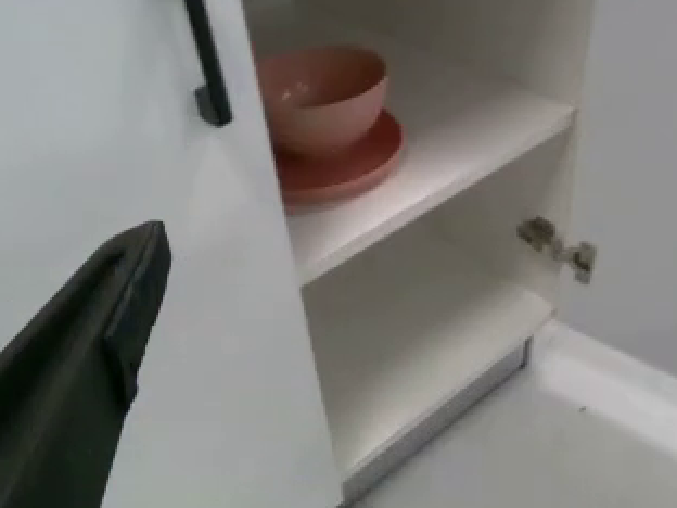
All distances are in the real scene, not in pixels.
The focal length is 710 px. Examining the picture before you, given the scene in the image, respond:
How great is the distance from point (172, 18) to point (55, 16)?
0.214 feet

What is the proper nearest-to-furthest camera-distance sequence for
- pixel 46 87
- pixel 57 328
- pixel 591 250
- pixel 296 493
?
pixel 57 328
pixel 46 87
pixel 296 493
pixel 591 250

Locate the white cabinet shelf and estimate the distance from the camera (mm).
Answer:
(482, 122), 745 mm

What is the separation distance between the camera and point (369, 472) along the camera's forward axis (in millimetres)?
846

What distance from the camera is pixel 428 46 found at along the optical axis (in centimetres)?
88.0

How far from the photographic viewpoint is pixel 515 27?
763mm

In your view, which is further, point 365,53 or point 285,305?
point 365,53

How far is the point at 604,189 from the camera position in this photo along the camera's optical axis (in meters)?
0.78

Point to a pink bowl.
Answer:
(328,92)

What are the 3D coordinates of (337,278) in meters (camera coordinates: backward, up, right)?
(-0.970, -0.035, 0.001)

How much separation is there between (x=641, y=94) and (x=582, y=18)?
94 mm

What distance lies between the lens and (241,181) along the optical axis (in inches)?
19.34

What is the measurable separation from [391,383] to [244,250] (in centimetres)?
39.4

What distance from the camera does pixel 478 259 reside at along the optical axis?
982 millimetres

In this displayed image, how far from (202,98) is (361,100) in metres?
0.25

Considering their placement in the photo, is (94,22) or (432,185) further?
(432,185)

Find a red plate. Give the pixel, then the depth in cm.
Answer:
(350, 166), 68.0 cm

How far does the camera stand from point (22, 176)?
0.39 m

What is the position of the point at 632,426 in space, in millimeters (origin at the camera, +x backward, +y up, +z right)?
(-910, -229, 391)

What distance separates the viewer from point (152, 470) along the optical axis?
1.771 ft
